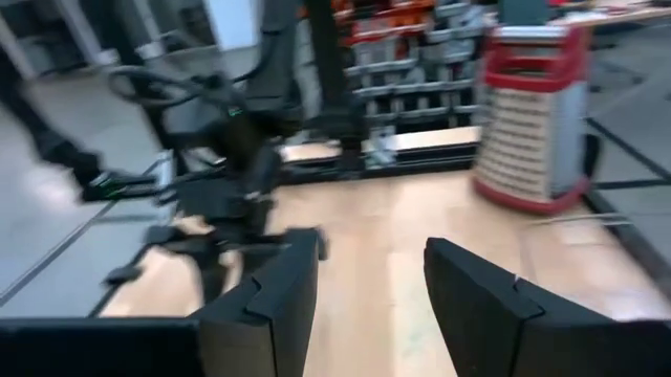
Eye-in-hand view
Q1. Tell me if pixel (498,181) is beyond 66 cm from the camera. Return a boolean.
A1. False

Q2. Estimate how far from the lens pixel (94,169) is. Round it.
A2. The camera is 74 cm from pixel (94,169).

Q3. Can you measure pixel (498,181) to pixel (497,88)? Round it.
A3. Estimated: 14 cm.

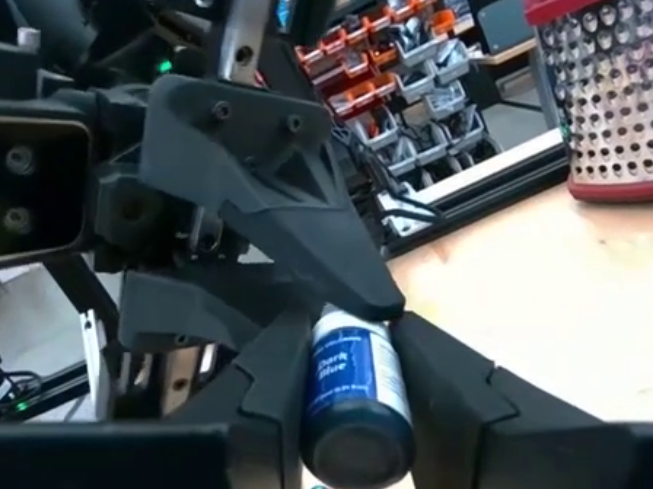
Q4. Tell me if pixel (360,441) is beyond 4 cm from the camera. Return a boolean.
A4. True

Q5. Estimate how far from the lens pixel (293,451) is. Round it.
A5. The camera is 7 cm from pixel (293,451).

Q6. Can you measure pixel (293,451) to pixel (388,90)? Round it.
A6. Estimated: 213 cm.

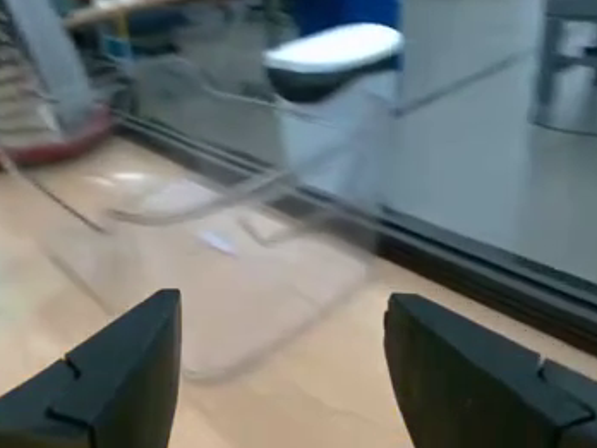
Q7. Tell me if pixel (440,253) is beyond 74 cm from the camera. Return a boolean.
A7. False

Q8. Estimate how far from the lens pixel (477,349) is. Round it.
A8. The camera is 8 cm from pixel (477,349).

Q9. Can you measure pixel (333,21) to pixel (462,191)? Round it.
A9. Estimated: 127 cm.

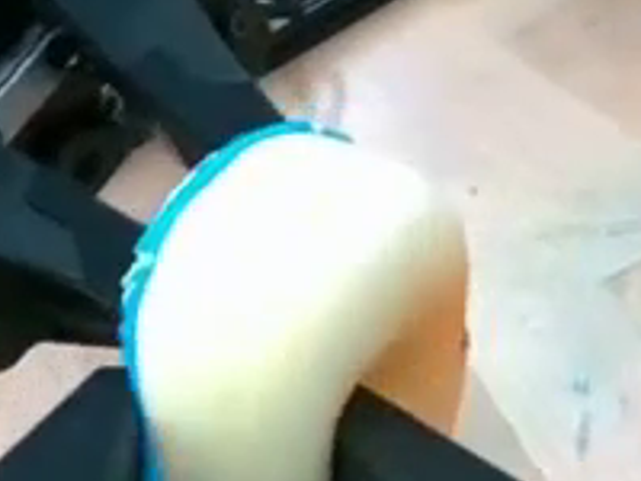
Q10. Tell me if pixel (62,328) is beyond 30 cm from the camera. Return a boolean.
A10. False

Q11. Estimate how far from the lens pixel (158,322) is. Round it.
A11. The camera is 9 cm from pixel (158,322).

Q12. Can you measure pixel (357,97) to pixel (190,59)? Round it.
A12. Estimated: 40 cm.

